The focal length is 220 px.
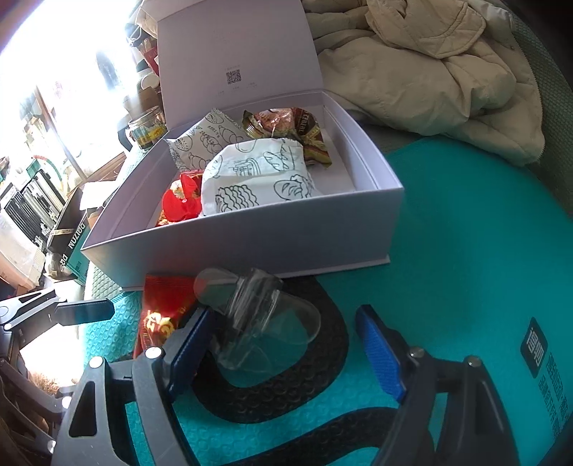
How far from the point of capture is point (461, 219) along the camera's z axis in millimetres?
144

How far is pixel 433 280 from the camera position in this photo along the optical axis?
122 millimetres

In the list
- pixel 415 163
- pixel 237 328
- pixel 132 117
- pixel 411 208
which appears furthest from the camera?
pixel 132 117

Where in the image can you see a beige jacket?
[430, 72]

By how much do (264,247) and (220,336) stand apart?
2.33 inches

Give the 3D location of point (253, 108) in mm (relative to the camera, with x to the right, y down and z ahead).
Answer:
(-41, -181, 243)

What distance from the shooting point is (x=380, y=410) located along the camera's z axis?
8.6cm

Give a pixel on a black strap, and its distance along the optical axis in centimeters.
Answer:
(287, 394), 10.2 centimeters

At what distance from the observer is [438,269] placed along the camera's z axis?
12.6 centimetres

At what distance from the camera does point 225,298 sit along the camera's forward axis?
12.5 centimetres

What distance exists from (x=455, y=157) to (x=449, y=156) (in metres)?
0.010

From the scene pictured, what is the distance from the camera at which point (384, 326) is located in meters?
0.091

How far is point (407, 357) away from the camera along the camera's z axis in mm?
68

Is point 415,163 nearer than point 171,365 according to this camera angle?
No

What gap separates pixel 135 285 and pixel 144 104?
445 mm

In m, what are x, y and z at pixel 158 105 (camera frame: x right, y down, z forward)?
(-0.272, -0.307, 0.343)

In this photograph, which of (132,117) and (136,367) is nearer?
(136,367)

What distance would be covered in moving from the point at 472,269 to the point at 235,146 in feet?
0.672

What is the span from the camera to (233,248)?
0.119 m
